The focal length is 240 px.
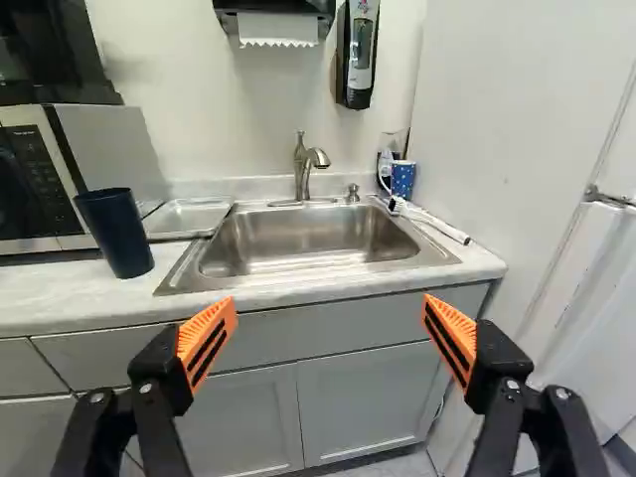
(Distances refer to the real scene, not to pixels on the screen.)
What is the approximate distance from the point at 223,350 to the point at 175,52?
2.710ft

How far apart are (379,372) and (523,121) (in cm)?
59.2

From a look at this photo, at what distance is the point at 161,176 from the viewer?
76.0cm

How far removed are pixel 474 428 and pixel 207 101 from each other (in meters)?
1.20

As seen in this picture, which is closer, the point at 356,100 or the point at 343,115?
the point at 356,100

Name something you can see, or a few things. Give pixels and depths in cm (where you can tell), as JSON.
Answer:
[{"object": "dark blue cup", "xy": [117, 234], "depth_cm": 40.1}, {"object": "shallow clear tray", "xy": [186, 230]}, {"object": "blue spotted cup", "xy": [402, 178], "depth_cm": 77.7}, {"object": "steel sink", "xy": [309, 243], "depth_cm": 83.1}]

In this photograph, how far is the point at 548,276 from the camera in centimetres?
39.9

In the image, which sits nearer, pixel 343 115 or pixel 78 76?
pixel 78 76

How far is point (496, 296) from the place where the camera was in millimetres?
509

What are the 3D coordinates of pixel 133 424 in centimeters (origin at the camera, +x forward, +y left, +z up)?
(9.8, 8.4, -7.6)

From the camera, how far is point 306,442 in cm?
62.5

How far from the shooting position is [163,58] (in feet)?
2.15

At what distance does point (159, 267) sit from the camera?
18.75 inches

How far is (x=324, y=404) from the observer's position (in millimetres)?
568

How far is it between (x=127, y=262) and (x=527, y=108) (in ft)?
2.56

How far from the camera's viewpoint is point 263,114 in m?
0.78

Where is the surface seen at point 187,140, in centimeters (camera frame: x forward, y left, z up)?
(77.1, 46.6, 36.2)

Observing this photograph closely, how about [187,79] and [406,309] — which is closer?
[406,309]
